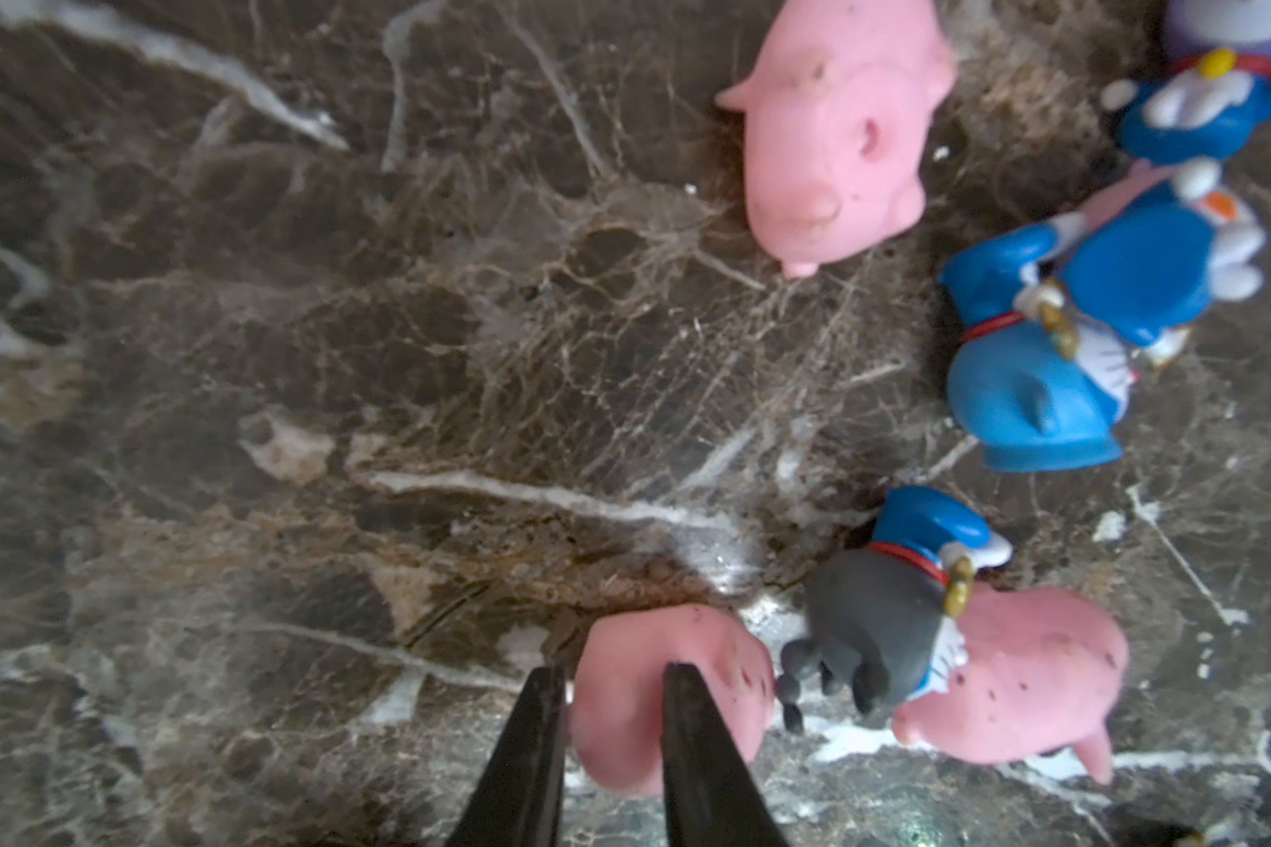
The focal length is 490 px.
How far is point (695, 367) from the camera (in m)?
0.108
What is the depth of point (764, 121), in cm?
8.5
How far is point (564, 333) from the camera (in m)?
0.103
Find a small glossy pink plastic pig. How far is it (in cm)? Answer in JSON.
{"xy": [688, 634], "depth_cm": 10.1}
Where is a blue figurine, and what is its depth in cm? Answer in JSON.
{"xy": [884, 646], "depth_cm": 9.4}
